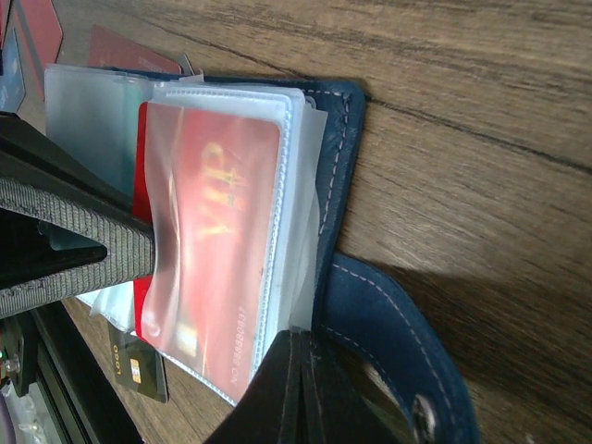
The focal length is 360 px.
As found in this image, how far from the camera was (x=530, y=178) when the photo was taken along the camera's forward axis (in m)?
0.06

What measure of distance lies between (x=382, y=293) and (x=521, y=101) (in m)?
0.05

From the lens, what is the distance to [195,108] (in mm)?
104

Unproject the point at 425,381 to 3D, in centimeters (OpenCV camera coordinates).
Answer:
(2.8, 3.4, 7.6)

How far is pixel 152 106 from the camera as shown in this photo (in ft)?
0.38

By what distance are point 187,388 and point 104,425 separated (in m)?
0.11

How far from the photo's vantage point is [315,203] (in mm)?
90

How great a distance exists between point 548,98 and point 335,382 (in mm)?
62

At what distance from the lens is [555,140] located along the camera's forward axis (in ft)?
0.20

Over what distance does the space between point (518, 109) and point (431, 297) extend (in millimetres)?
40

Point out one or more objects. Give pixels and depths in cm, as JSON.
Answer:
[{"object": "red card", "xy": [213, 240], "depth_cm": 10.4}, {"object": "black card", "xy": [129, 365], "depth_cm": 17.5}, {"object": "blue strap", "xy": [388, 343], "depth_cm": 8.2}]

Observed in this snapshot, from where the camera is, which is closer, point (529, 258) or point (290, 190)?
point (529, 258)

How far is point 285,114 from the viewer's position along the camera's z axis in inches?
3.33

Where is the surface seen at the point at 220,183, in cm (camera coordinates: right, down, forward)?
(-2.0, -1.1, 10.0)

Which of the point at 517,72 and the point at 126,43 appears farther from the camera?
the point at 126,43

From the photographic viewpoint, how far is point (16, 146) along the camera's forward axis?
0.12 m

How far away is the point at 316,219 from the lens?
0.09 meters

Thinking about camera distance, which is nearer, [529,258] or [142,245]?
[529,258]
